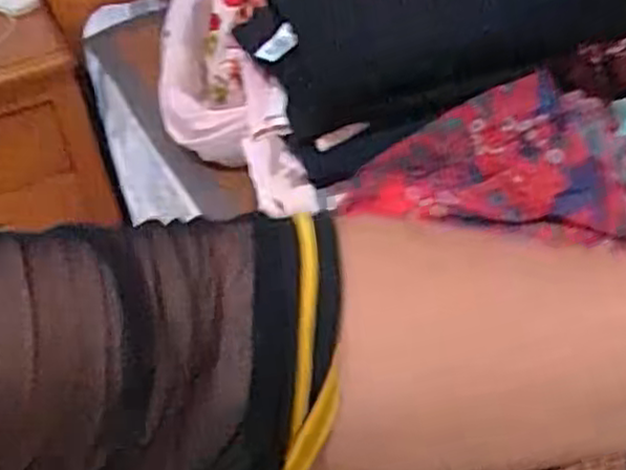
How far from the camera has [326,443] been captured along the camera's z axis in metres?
0.245

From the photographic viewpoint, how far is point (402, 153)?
2.116 feet

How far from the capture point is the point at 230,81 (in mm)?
956

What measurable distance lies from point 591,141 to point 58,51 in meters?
1.017

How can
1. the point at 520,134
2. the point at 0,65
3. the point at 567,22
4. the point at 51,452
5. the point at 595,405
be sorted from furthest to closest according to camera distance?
the point at 0,65, the point at 567,22, the point at 520,134, the point at 595,405, the point at 51,452

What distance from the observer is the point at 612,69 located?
919mm

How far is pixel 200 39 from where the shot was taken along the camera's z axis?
0.986m

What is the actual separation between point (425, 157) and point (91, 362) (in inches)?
18.54

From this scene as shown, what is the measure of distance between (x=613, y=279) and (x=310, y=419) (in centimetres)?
10.2

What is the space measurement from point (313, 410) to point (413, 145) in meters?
0.442

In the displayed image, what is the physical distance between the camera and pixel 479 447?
0.243m

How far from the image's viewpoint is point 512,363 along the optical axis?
0.238 meters

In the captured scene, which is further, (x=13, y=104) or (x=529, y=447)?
(x=13, y=104)

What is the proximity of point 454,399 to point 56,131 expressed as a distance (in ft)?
4.286

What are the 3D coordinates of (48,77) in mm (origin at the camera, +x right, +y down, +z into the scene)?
(-457, -272, 1304)

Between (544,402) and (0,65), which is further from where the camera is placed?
(0,65)

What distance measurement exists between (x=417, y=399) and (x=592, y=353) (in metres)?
0.055

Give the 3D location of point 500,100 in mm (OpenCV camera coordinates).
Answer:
(155, -112, 637)

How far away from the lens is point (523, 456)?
0.808 feet

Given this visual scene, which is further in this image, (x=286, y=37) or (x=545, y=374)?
(x=286, y=37)

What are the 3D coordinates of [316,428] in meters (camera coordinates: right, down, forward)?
(0.001, 0.060, 0.236)

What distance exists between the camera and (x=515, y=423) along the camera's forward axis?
0.239 m

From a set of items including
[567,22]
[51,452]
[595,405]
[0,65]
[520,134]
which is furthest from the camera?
[0,65]
